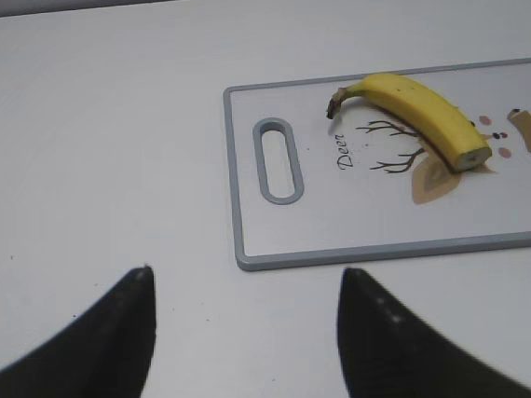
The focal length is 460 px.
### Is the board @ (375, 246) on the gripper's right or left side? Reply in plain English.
Relative to the end effector, the board @ (375, 246) falls on the right.

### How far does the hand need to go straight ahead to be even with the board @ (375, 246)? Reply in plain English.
Ignoring sideways offset, the board @ (375, 246) is ahead of the fingertips along the gripper's axis by 231 mm.

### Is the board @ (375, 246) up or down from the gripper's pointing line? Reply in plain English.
In the tool frame, the vertical direction toward the board @ (375, 246) is down.

